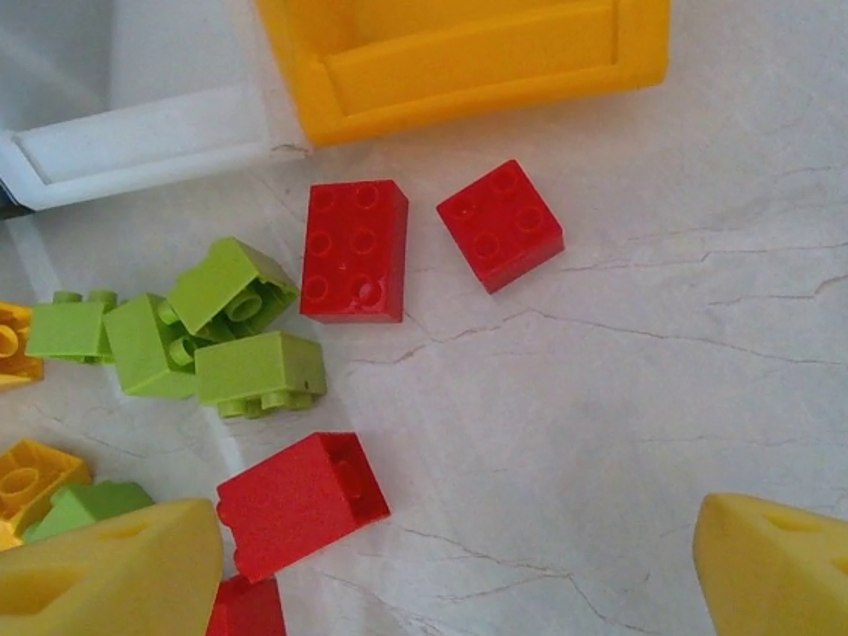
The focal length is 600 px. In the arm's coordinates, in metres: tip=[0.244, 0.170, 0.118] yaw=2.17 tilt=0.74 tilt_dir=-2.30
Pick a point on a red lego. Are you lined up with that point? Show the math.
Red lego: pixel (502, 225)
Spot straight below the gripper: (527, 492)
Error right in the image ≈ -0.002 m
Error up in the image ≈ 0.085 m
Image right, in the arm's axes = (cos(yaw), sin(yaw)) = (cos(2.17), sin(2.17)) = (-0.564, 0.826)
Image up, in the arm's axes = (-sin(yaw), cos(yaw)) = (-0.826, -0.564)
Move = error right * image right + error up * image up = -0.002 * (-0.564, 0.826) + 0.085 * (-0.826, -0.564) = (-0.069, -0.050) m
Target = tip + move = (0.244, 0.170) + (-0.069, -0.050) = (0.175, 0.120) m
Distance to move = sqrt((-0.069)^2 + (-0.050)^2) = 0.085 m
Lined up (within 0.02 m)? 0.085 >= 0.02, so no
